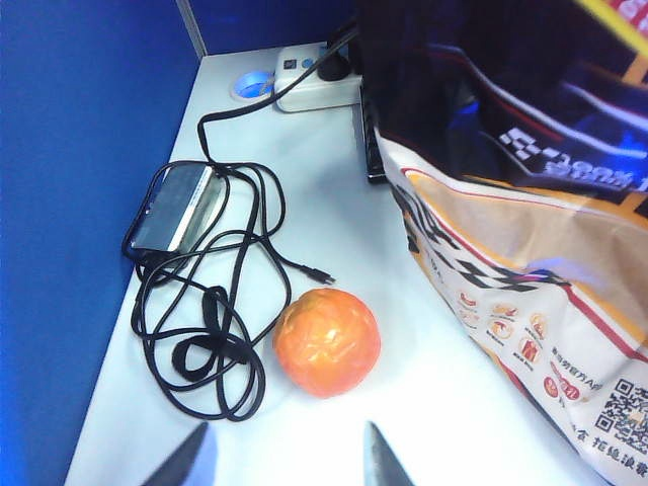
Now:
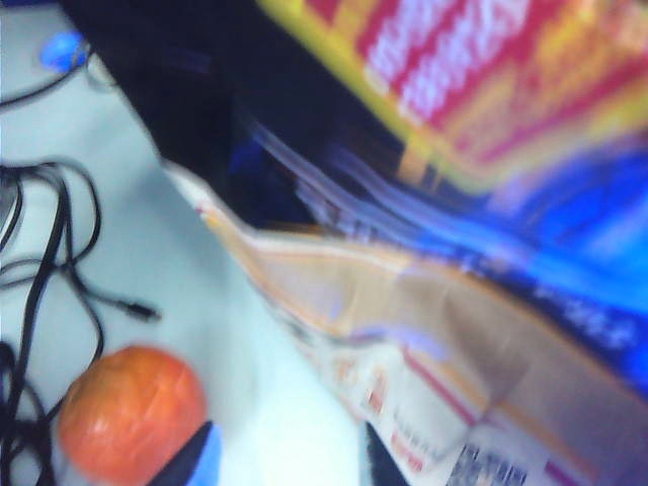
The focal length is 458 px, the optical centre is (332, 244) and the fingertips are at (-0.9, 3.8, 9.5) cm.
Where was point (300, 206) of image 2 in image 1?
[499, 157]
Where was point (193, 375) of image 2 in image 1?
[373, 314]
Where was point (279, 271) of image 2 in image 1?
[470, 212]
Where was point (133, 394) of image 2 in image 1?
[336, 314]
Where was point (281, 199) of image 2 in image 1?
[485, 153]
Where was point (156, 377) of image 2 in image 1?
[351, 306]
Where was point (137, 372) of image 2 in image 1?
[337, 300]
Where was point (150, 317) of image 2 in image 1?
[327, 279]
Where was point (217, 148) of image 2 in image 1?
[434, 118]
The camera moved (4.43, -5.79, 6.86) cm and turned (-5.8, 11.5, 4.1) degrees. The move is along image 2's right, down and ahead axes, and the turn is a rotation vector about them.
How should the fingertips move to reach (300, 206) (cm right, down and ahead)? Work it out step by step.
In image 1: (499, 157)
Lens distortion: small
Without the rotation = (499, 157) rotated by (5.8, -11.5, -4.1) degrees = (396, 105)
Disparity in y = 105 - 206 = -101 px
Pixels from centre = 105 - 244 = -139 px
Depth = (focal length * move down - pixels from centre * move ahead) / disparity = (458 * (-5.79) - (-139) * 6.86) / (-101) = (-2651.82 - (-953.54)) / (-101) = -1698.28 / (-101) = 16.8 cm
Right of the camera = (x - centre x) * depth / focal length = (300 - 332) * 16.8 / 458 = -1.2 cm
Down from the camera = (y - centre y) * depth / focal length = (206 - 244) * 16.8 / 458 = -1.4 cm
From the fingertips = (right, down, depth) - fingertips = (-1.2, -1.4, 16.8) - (-0.9, 3.8, 9.5) = (-0.3, -5.2, 7.3) cm
Would closing now pinch that exact spot? no
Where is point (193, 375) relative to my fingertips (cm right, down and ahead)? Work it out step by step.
In image 1: (373, 314)
Lens distortion: small
Without the rotation = (373, 314) rotated by (5.8, -11.5, -4.1) degrees = (284, 267)
Disparity in y = 267 - 375 = -108 px
Pixels from centre = 267 - 244 = 23 px
Depth = (focal length * move down - pixels from centre * move ahead) / disparity = (458 * (-5.79) - 23 * 6.86) / (-108) = (-2651.82 - 157.78) / (-108) = -2809.6 / (-108) = 26.0 cm
Right of the camera = (x - centre x) * depth / focal length = (193 - 332) * 26.0 / 458 = -7.9 cm
Down from the camera = (y - centre y) * depth / focal length = (375 - 244) * 26.0 / 458 = 7.4 cm
From the fingertips = (right, down, depth) - fingertips = (-7.9, 7.4, 26.0) - (-0.9, 3.8, 9.5) = (-7.0, 3.6, 16.5) cm
Would closing now pinch that exact spot? no
